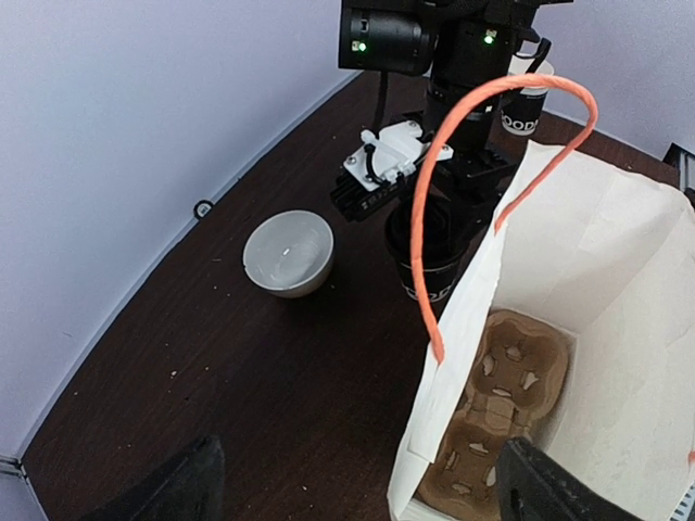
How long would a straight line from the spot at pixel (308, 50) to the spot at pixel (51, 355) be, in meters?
0.747 m
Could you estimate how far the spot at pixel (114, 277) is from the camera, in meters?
Somewhere near 0.522 m.
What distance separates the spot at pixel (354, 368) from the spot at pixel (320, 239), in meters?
roughly 0.167 m
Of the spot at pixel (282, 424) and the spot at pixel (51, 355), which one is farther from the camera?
The spot at pixel (51, 355) is further away.
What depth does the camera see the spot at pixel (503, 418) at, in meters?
Estimated at 0.313 m.
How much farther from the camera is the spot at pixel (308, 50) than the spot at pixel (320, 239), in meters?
by 0.186 m
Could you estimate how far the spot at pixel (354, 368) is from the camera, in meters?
Depth: 0.414 m.
